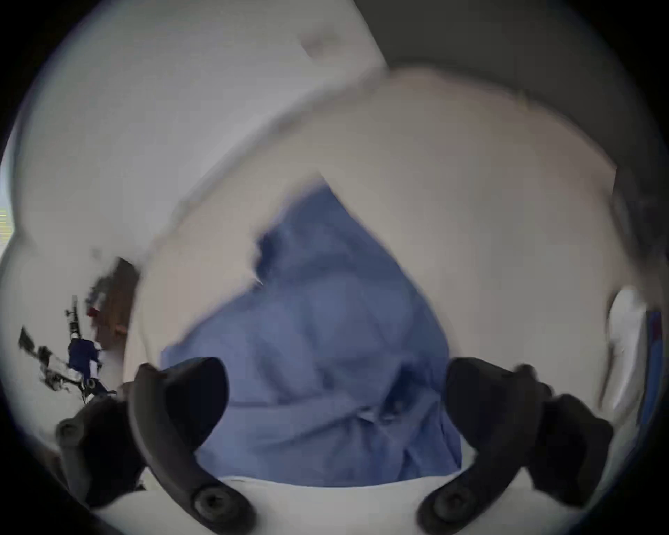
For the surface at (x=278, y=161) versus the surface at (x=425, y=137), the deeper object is the surface at (x=278, y=161).
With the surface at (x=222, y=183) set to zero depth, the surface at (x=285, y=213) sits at -32.9 centimetres.
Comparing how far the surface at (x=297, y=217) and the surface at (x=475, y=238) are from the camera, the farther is the surface at (x=297, y=217).
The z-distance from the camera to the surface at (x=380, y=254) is 23.4 centimetres.
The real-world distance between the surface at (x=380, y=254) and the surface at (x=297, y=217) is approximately 16.9 centimetres.
